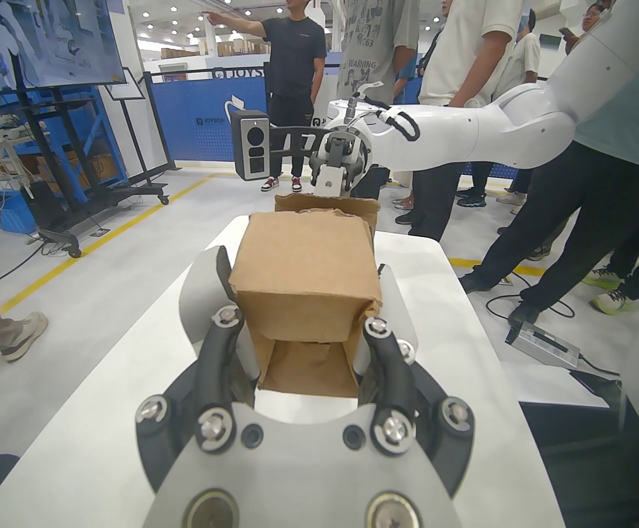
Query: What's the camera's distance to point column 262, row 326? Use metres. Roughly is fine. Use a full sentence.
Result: Point column 262, row 326 sits 0.11 m from the camera.
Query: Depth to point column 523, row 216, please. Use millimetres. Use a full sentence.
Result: The depth of point column 523, row 216 is 1060 mm.
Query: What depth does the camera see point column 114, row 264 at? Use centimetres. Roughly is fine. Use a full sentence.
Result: Along the camera's viewing axis, point column 114, row 264 is 154 cm out.
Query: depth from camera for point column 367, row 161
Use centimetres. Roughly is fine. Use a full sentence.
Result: In this image, the depth of point column 367, row 161 is roughly 31 cm.
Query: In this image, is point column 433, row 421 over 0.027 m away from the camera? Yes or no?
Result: yes
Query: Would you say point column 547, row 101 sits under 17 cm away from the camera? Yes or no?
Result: no
